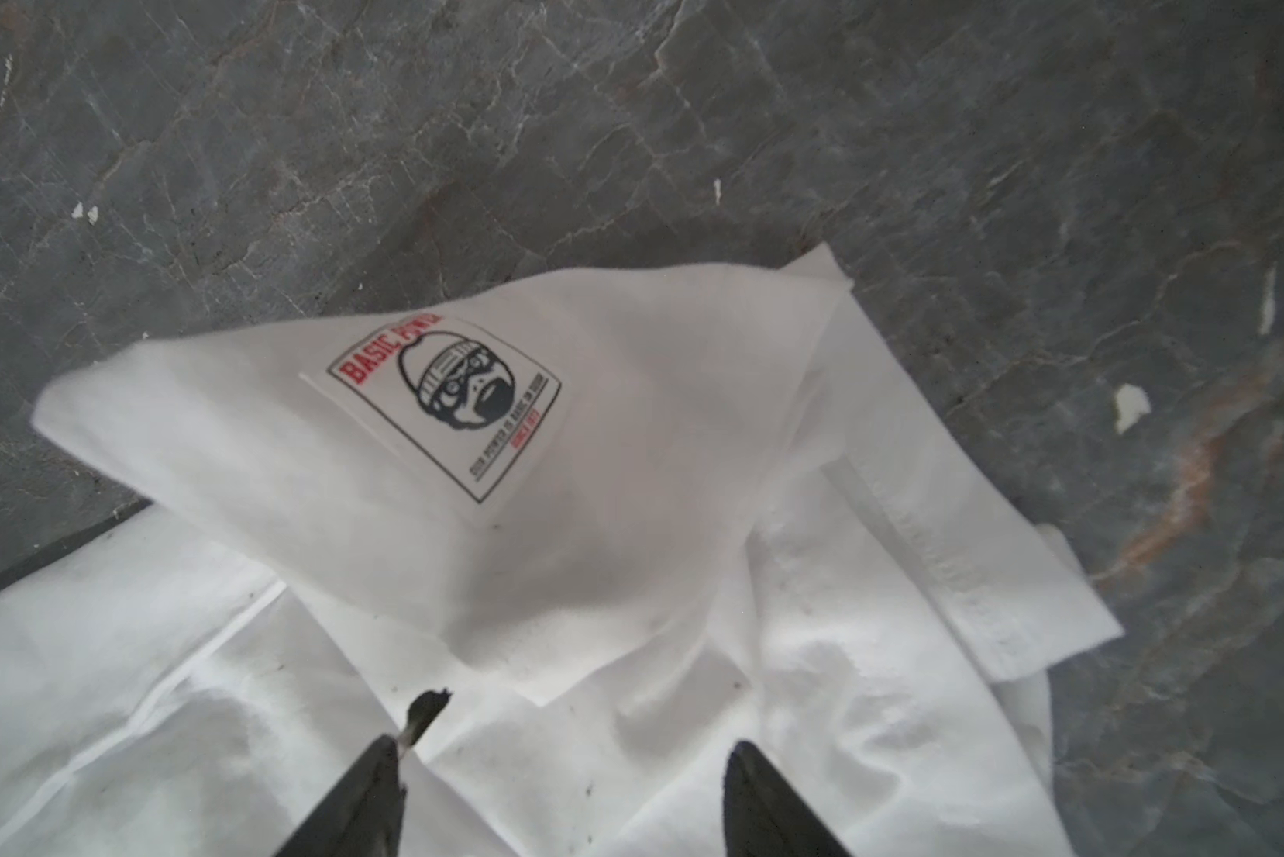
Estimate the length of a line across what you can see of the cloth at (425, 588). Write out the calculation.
Physical size ≈ 34.9 cm
Edges: (8, 589), (1088, 588)
Apparent size = √((1088 - 8)² + (589 - 588)²) = 1080 px
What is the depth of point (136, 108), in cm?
18.4
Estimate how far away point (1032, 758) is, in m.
0.132
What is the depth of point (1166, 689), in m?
0.129
